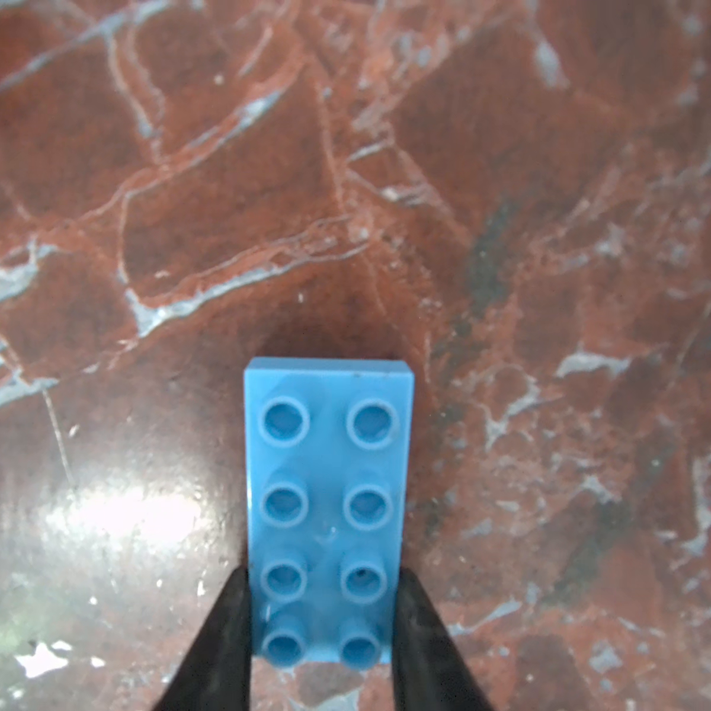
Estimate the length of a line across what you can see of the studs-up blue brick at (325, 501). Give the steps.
Real span ~ 6.2 cm
Endpoints: (322, 661), (329, 359)
Apparent span = sqrt((329 - 322)**2 + (661 - 359)**2) = 302 px
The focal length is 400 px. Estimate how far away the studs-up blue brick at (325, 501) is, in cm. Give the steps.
Depth = focal length * real span / apparent span = 400 * 6.2 / 302 = 8.2 cm
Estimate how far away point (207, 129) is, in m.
0.074
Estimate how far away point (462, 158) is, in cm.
7.5
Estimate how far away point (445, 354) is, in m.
0.083
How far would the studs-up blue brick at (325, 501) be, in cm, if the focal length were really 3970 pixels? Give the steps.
Depth = focal length * real span / apparent span = 3970 * 6.2 / 302 = 81.5 cm
